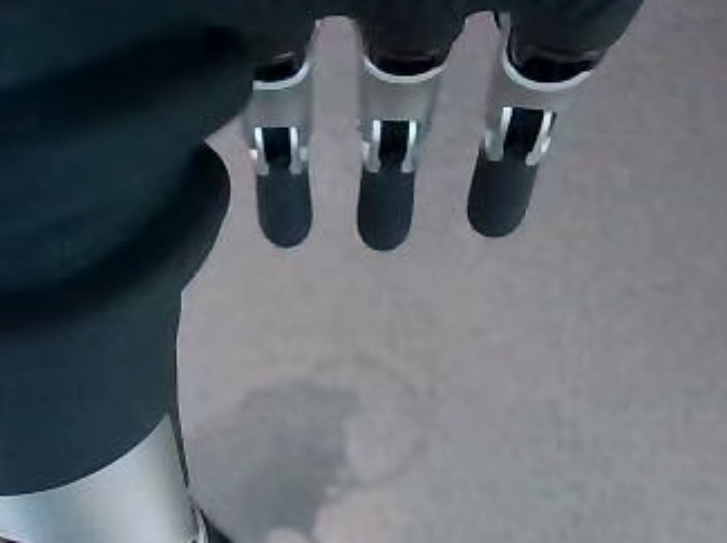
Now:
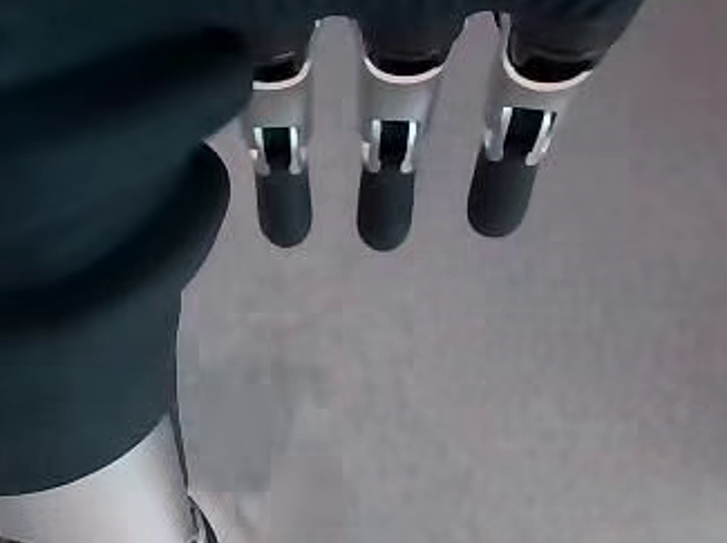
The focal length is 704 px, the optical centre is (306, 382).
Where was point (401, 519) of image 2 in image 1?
[572, 540]
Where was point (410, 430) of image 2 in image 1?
[572, 447]
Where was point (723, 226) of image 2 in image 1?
out of view
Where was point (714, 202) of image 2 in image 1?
out of view
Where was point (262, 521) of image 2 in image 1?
out of view
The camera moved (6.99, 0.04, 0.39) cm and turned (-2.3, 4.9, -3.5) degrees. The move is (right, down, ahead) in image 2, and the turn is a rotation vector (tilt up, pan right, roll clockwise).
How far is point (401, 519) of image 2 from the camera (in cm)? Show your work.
In image 1: (572, 540)
Lens distortion: small
Corrected for the turn = (572, 540) rotated by (2.3, -4.9, 3.5) degrees = (495, 520)
Disparity in x = 495 - 401 = 94 px
Pixels from centre = 495 - 306 = 189 px
Depth = (focal length × move right - pixels from centre × move ahead) / disparity = (704 × 6.99 - 189 × 0.39) / 94 = (4920.96 - 73.71) / 94 = 4847.25 / 94 = 51.6 cm
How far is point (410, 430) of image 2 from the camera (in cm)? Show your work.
In image 1: (572, 447)
Lens distortion: small
Corrected for the turn = (572, 447) rotated by (2.3, -4.9, 3.5) degrees = (501, 431)
Disparity in x = 501 - 410 = 91 px
Pixels from centre = 501 - 306 = 195 px
Depth = (focal length × move right - pixels from centre × move ahead) / disparity = (704 × 6.99 - 195 × 0.39) / 91 = (4920.96 - 76.05) / 91 = 4844.91 / 91 = 53.2 cm
